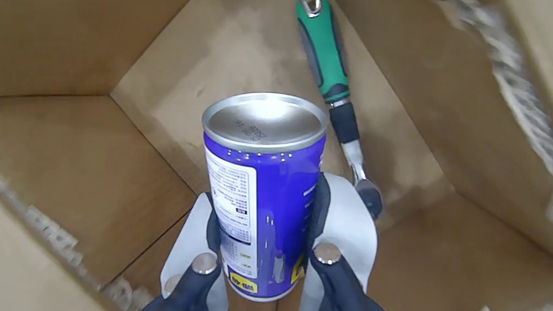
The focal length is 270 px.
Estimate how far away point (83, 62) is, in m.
0.202
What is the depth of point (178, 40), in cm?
24.4
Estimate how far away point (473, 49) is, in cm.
9.5
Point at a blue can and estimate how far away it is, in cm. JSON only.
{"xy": [263, 141], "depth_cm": 8.5}
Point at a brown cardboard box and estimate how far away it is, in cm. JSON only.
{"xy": [86, 68], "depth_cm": 21.0}
